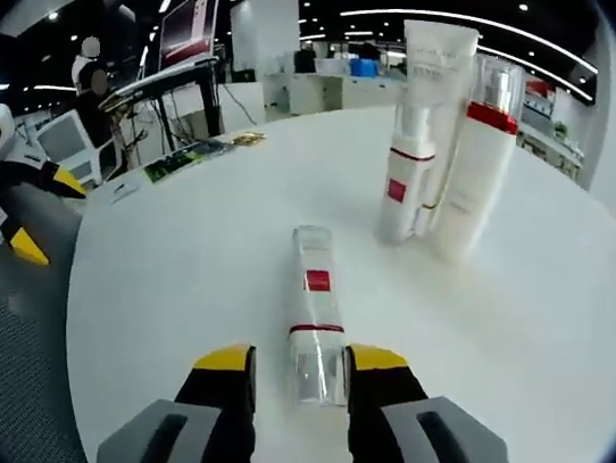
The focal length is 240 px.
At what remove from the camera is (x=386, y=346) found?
134mm

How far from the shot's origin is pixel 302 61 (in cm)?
285.1

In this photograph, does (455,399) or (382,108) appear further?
(382,108)

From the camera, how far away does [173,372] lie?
0.115 meters

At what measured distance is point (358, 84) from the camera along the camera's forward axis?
7.880 ft

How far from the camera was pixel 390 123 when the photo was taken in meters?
0.566

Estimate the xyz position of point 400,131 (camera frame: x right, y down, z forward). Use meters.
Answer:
(0.064, -0.070, 0.148)

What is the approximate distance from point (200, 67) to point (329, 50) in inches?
208.23

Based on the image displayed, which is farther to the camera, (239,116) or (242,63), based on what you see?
(242,63)

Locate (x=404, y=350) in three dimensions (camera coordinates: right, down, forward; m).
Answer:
(0.061, 0.074, 0.130)

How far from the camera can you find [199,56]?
42.4cm

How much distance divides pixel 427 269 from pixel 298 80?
12.027ft

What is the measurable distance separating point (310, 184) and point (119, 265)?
0.767 ft

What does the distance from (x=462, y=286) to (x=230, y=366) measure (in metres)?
0.181

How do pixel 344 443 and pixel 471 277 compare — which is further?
pixel 471 277

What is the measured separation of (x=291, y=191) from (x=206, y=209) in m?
0.100

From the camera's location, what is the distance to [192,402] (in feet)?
0.189

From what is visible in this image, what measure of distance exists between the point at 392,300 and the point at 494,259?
0.133m

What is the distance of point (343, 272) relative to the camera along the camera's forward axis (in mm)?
182

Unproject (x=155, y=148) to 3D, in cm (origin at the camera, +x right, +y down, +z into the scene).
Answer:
(-108.3, -61.0, 139.7)

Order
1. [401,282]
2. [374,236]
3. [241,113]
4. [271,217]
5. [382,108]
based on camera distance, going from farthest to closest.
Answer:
[241,113], [382,108], [271,217], [374,236], [401,282]

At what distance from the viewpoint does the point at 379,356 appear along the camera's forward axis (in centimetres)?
8.7

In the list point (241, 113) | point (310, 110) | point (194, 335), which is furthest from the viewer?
point (310, 110)
